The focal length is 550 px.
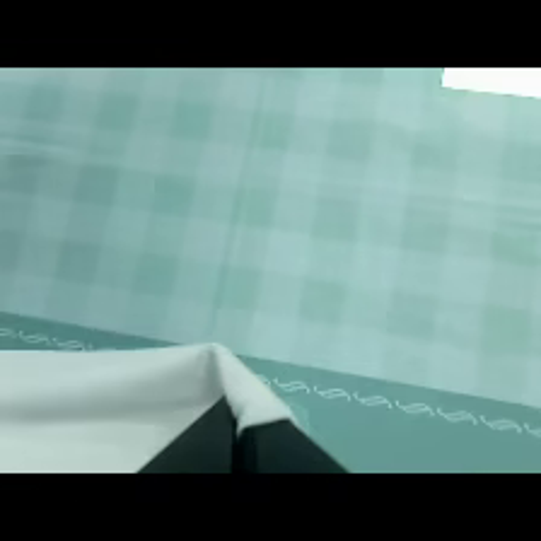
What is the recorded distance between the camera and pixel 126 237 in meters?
0.56

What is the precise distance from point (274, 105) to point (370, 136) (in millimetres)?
104

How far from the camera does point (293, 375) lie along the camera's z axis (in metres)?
0.51

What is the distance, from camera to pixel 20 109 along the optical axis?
0.60 m

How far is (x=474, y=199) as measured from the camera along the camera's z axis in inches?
20.71

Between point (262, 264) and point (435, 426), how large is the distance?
215 millimetres

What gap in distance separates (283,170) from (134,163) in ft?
0.51

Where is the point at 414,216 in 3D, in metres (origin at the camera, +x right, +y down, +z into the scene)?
(0.171, -0.081, 0.529)

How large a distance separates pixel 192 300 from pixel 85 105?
247 millimetres

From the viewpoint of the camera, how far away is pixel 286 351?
515mm

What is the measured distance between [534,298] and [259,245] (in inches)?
10.04

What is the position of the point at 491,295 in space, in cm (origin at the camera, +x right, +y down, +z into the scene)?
(23.4, -0.4, 50.5)

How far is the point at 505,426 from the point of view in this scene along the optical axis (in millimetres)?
479

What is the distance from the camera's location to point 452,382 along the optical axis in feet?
1.62

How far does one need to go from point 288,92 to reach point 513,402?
14.42 inches

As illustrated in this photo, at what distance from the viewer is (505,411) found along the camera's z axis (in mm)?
482

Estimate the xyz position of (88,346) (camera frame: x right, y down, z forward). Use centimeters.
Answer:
(-14.2, 4.5, 53.6)

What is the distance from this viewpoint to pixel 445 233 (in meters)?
0.52
